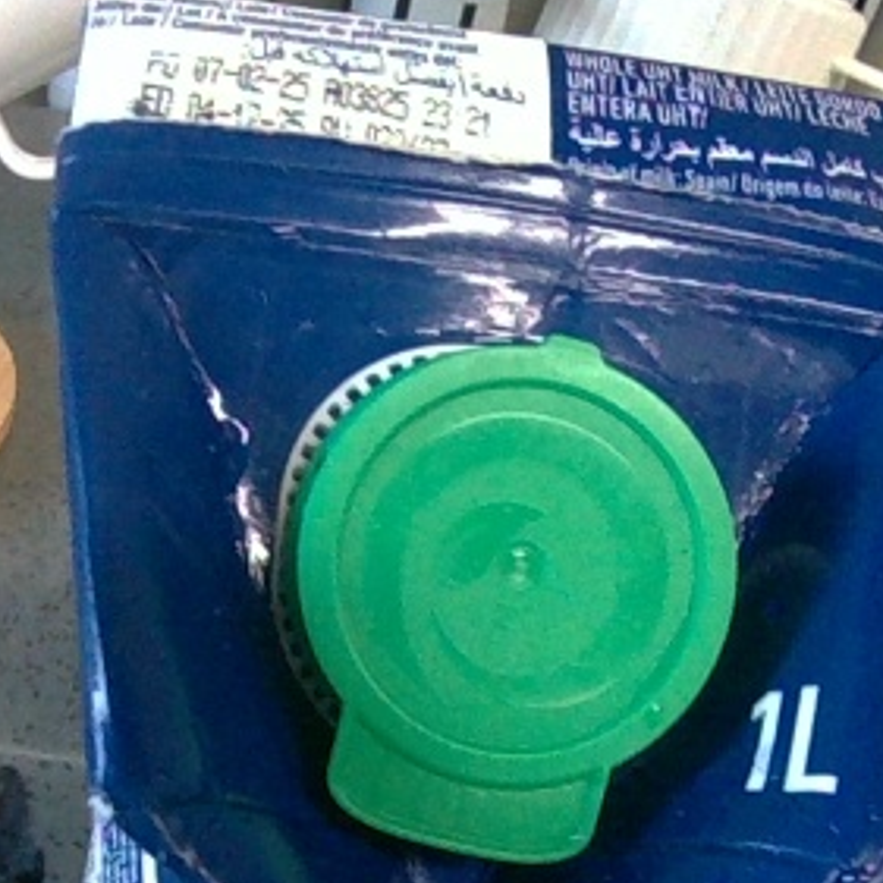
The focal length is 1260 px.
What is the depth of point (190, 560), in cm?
8.1
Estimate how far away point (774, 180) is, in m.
0.09
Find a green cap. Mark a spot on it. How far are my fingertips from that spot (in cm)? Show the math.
Where the fingertips would meet: at (425, 787), depth ~ 10.2 cm
Green cap: at (513, 520), depth ~ 7.8 cm
Ahead = object depth - fingertip depth = 7.8 - 10.2 = -2.4 cm
Right of the fingertips ~ 0.3 cm
Down from the fingertips ~ -2.2 cm
Straight-line distance = sqrt(ahead**2 + right**2 + down**2) = sqrt((-2.4)**2 + 0.3**2 + (-2.2)**2) = 3.3 cm
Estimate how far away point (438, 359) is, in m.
0.08
